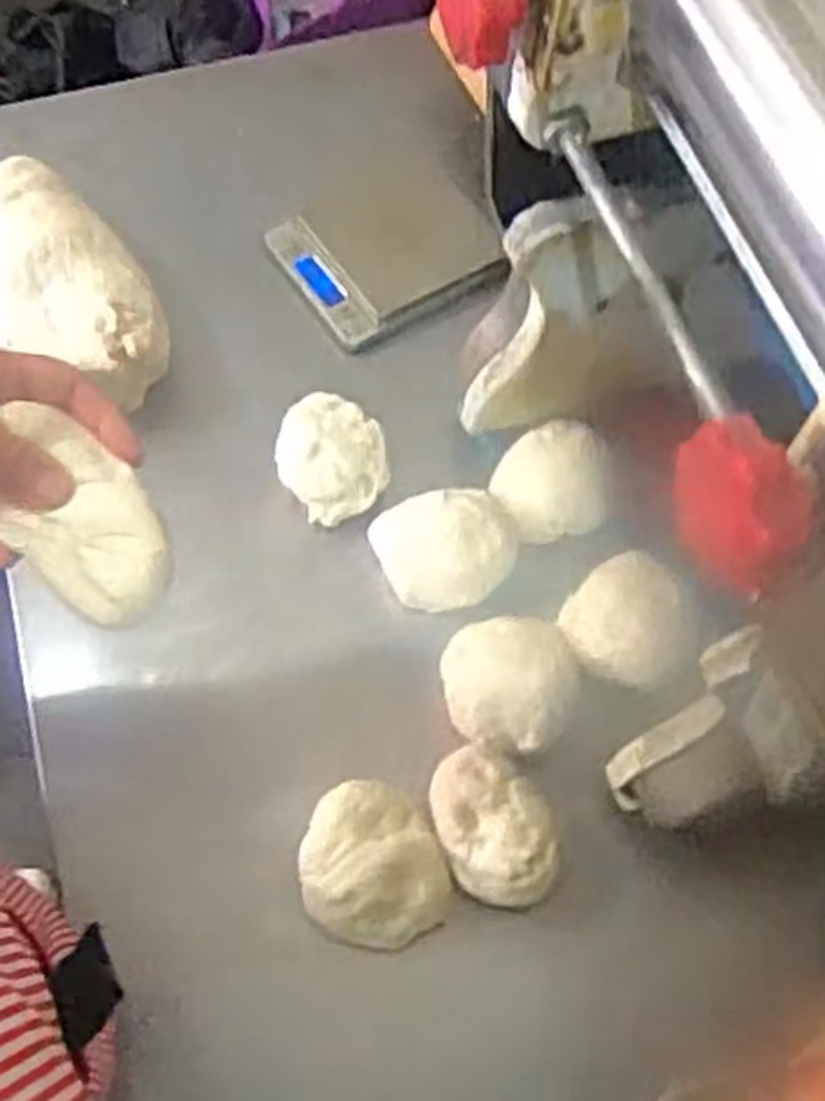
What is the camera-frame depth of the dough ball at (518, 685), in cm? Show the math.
Edge pixels: (441, 683), (580, 683)
True size across the view ≈ 7.1 cm
Size in the image = 580 − 441 = 139 px
Focal length ≈ 1140 px
Depth = focal length × true size ÷ size in the image = 1140 × 7.1 ÷ 139 = 58.2 cm
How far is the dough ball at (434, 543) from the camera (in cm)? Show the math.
Edge pixels: (369, 544), (519, 544)
True size across the view ≈ 8.2 cm
Size in the image = 519 − 369 = 150 px
Depth = focal length × true size ÷ size in the image = 1140 × 8.2 ÷ 150 = 62.3 cm
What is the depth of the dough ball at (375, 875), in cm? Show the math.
Edge pixels: (377, 779), (377, 951)
True size across the view ≈ 8.2 cm
Size in the image = 951 − 779 = 172 px
Depth = focal length × true size ÷ size in the image = 1140 × 8.2 ÷ 172 = 54.3 cm
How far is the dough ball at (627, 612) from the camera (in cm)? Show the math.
Edge pixels: (589, 572), (680, 675)
True size across the view ≈ 7.1 cm
Size in the image = √((680 − 589)² + (675 − 572)²) = 137 px
Depth = focal length × true size ÷ size in the image = 1140 × 7.1 ÷ 137 = 59.1 cm
